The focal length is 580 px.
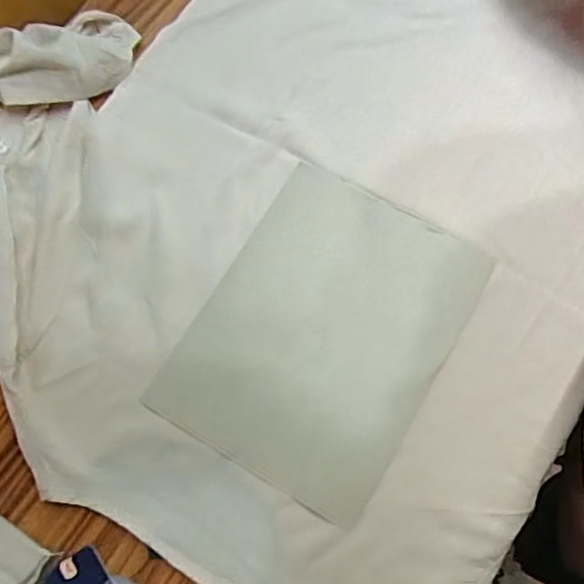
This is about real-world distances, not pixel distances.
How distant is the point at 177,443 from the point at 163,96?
325 millimetres

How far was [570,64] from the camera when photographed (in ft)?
1.770

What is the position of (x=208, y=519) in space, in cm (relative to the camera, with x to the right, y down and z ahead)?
(-6.3, 17.6, 45.5)

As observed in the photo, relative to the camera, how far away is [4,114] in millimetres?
577

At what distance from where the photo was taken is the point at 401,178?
0.524m

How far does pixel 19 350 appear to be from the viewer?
0.503 m

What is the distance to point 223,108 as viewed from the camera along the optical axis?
0.571 metres

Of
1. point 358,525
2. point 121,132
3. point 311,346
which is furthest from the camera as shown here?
point 121,132

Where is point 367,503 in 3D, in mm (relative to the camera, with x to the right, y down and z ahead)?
(59, 164, 440)

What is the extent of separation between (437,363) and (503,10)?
368 mm

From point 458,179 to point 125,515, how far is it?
1.298 ft

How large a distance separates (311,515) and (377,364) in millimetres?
129

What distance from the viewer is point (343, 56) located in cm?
57.8

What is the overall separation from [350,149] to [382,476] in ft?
0.959

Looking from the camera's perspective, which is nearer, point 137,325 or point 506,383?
point 506,383

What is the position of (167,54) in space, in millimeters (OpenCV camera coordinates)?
(-119, -231, 590)

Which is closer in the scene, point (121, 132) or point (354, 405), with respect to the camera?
point (354, 405)

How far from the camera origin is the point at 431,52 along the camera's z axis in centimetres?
56.4

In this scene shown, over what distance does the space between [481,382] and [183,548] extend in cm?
26.6

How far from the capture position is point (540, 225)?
0.493m

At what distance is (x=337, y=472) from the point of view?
45.0cm

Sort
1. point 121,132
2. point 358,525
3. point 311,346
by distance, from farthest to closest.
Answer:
point 121,132
point 311,346
point 358,525

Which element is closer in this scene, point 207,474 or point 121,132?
point 207,474
